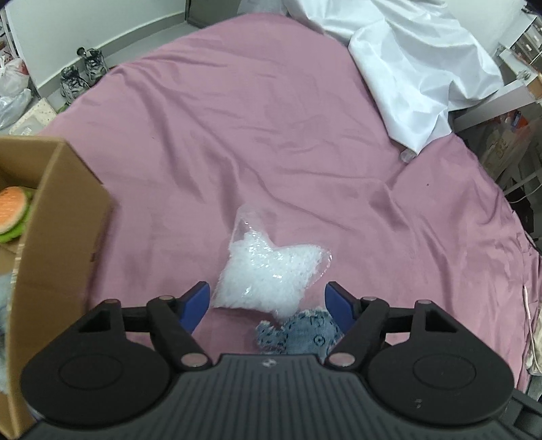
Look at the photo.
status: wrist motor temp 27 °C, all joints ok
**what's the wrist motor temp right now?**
27 °C

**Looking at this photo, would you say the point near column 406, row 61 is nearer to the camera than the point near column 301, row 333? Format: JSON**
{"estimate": false}

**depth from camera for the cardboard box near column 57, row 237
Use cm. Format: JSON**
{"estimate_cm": 11.6}

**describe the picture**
A black two-jaw gripper with blue tips is over a pink cloth, near a clear bag of white stuff and a teal patterned bundle, with an open cardboard box to the left.

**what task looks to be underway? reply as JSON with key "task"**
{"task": "gripper reaching for small items on a pink cloth"}

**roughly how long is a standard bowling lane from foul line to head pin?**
It's about 18.3 m (60 ft).

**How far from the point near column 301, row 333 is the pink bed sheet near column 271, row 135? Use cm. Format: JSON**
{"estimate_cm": 19.2}

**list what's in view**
pink cloth, clear bag with white contents, teal patterned bundle, cardboard box, white fabric, black gripper

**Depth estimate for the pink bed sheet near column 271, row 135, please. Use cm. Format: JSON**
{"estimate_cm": 25.2}

